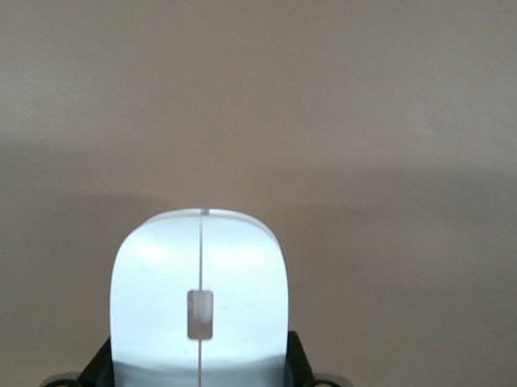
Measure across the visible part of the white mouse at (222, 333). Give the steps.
Real span ≈ 5.6 cm
Opposite edges: (111, 333), (286, 333)
Span in pixels = 286 - 111 = 175 px
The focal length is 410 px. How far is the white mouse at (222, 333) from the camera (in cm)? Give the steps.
Depth = focal length * real span / span in pixels = 410 * 5.6 / 175 = 13.1 cm
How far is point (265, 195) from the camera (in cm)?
23.7
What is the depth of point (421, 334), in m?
0.25
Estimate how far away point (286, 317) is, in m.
0.13
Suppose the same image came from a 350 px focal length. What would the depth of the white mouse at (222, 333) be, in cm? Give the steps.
Depth = focal length * real span / span in pixels = 350 * 5.6 / 175 = 11.2 cm
